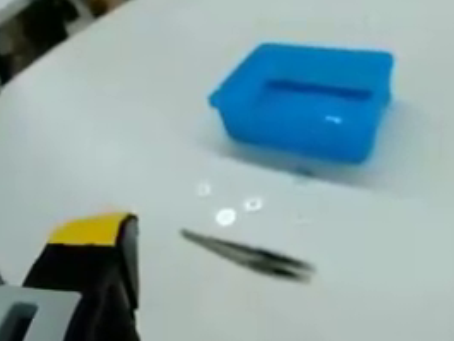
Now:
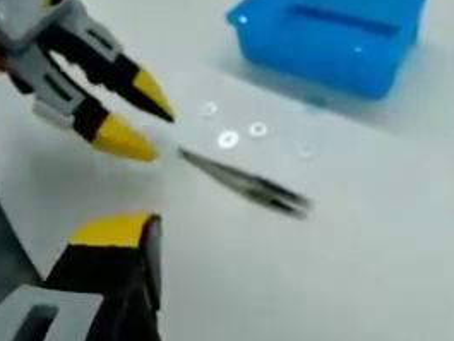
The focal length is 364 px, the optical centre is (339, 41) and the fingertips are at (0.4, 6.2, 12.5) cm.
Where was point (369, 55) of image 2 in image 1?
[347, 123]
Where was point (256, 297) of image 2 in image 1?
out of view
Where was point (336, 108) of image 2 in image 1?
[324, 176]
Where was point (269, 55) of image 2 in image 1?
[254, 133]
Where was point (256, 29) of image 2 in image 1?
[237, 110]
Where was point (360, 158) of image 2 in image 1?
[352, 219]
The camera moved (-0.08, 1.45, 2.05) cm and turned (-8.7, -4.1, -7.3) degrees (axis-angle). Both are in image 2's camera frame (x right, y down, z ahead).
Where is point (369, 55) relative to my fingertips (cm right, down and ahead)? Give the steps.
Match in image 1: (347, 123)
Lens distortion: too large to triangulate
Depth ≈ 28.6 cm
Right of the camera = (x − centre x) × depth / focal length = (369 − 339) × 28.6 / 364 = 2.4 cm
Down from the camera = (y − centre y) × depth / focal length = (55 − 41) × 28.6 / 364 = 1.1 cm
Offset = (right, down, depth) − fingertips = (2.4, 1.1, 28.6) − (0.4, 6.2, 12.5) = (2.0, -5.1, 16.1) cm
If I closed now, would that point be between the fingertips? no
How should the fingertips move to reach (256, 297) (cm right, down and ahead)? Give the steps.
Match in image 1: out of view, so can't triangulate
Depth ≈ 18.2 cm
Right of the camera ≈ -5.2 cm
Down from the camera ≈ 16.0 cm
Offset = (right, down, depth) − fingertips = (-5.2, 16.0, 18.2) − (0.4, 6.2, 12.5) = (-5.6, 9.8, 5.7) cm
If I closed now, would that point be between the fingertips? no
